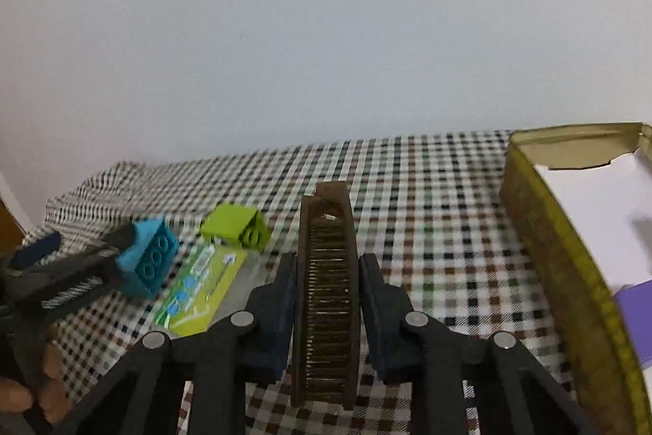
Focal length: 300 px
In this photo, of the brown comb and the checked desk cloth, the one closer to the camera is the brown comb.
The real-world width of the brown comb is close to 22 millimetres.
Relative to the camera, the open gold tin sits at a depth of 112 millimetres.
